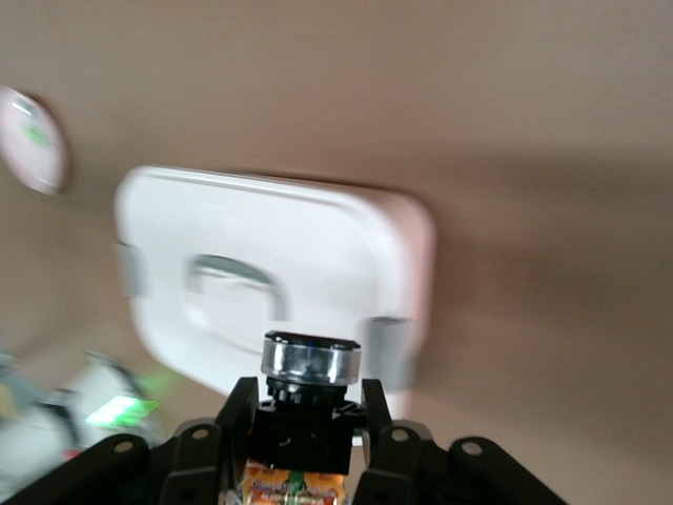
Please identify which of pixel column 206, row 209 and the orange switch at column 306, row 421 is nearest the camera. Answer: the orange switch at column 306, row 421
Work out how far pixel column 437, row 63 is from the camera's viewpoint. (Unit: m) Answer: 0.374 meters
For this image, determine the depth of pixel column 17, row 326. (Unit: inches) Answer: 44.9 inches
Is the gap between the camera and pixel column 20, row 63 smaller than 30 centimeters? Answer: no
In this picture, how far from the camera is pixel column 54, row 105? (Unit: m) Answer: 0.704 meters
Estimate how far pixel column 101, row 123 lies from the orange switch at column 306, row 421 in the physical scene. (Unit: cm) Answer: 69.5 centimeters
